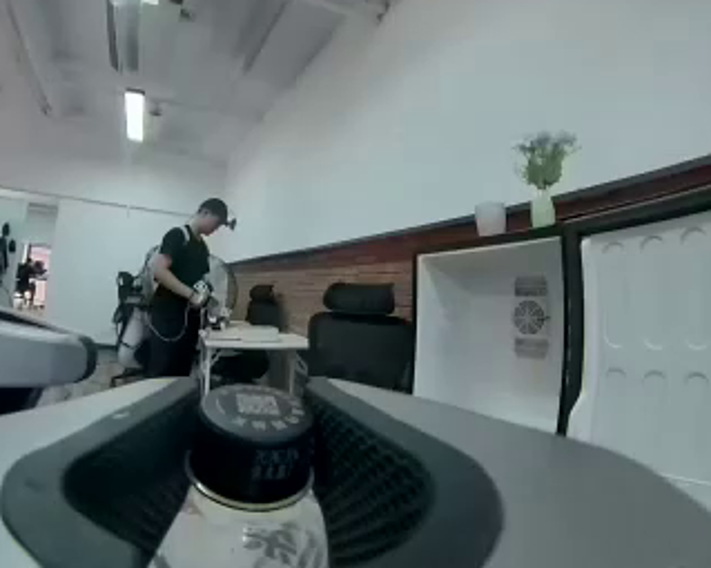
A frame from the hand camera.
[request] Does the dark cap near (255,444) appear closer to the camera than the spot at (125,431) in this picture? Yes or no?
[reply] no
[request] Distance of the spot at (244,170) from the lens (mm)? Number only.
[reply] 4182
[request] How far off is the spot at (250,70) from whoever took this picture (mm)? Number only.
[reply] 2723
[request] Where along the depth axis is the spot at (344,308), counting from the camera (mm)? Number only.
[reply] 1692
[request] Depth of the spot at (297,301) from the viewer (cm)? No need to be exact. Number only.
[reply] 292
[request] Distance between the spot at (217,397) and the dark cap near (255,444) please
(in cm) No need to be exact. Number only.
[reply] 2
